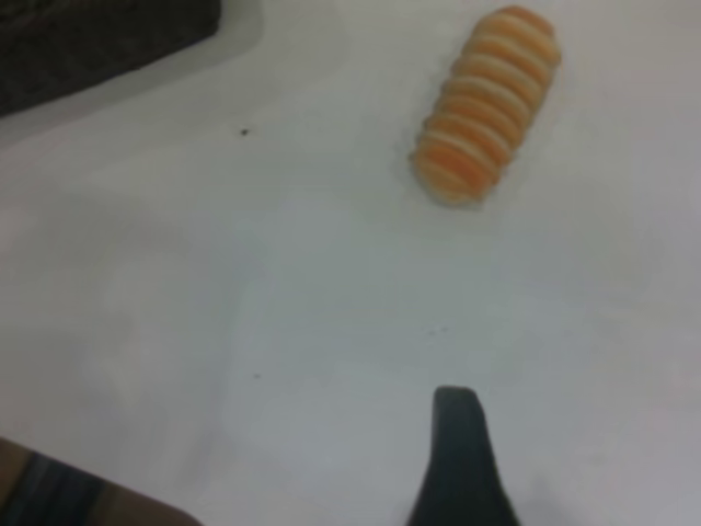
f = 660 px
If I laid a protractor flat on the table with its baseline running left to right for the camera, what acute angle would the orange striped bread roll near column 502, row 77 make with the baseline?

63°.

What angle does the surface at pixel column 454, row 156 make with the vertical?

76°.

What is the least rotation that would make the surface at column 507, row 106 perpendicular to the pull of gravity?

23°.

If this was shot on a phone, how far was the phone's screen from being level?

20°.

